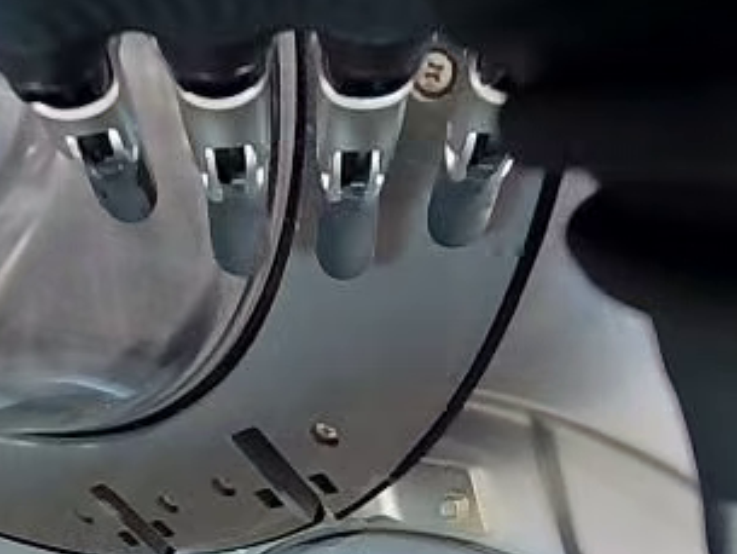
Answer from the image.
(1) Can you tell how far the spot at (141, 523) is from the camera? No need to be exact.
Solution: 0.29 m
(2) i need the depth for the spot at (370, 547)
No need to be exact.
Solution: 0.29 m
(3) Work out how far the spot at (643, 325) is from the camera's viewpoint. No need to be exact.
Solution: 0.25 m
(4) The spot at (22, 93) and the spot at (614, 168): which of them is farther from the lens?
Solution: the spot at (22, 93)
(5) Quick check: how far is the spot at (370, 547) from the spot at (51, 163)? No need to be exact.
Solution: 0.18 m
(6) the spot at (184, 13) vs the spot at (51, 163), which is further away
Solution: the spot at (51, 163)
